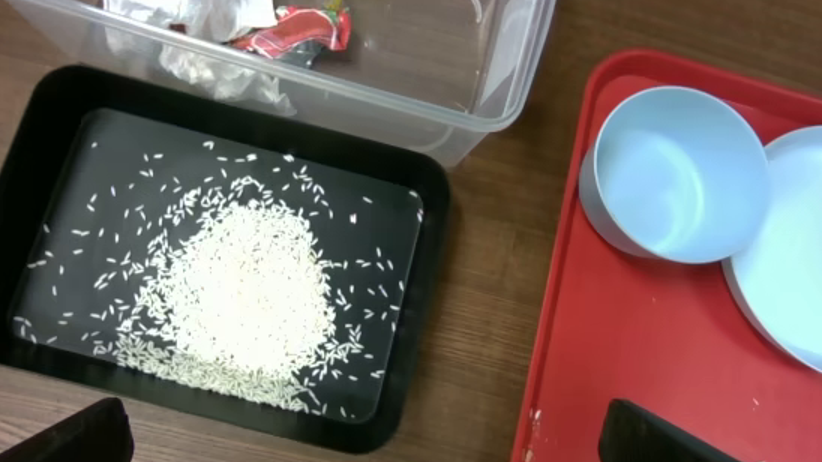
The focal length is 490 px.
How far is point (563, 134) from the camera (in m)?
0.367
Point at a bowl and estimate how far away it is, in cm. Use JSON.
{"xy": [674, 174], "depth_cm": 36.1}
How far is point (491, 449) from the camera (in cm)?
32.2
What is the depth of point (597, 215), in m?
0.325
